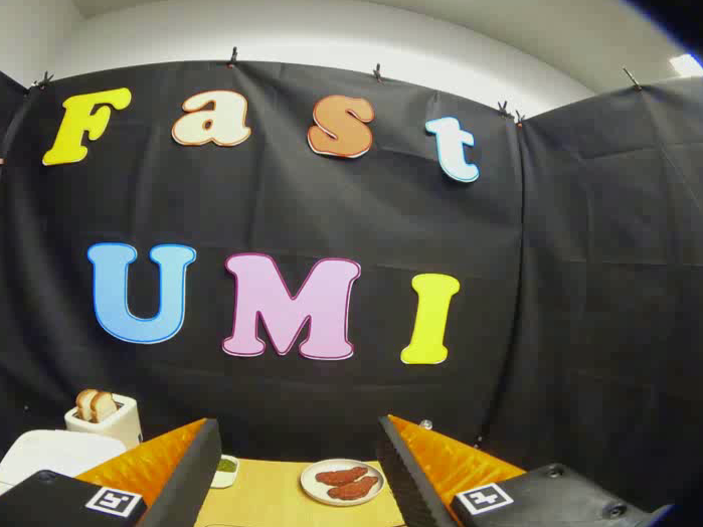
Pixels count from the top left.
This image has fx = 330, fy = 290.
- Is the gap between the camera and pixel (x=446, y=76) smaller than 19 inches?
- Nope.
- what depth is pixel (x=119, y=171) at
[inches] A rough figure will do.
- ~29 inches.
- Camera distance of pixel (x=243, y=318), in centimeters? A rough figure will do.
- ~80 centimeters.
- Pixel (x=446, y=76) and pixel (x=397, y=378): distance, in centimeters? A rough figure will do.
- ~134 centimeters.
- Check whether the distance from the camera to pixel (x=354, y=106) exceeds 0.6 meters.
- Yep.
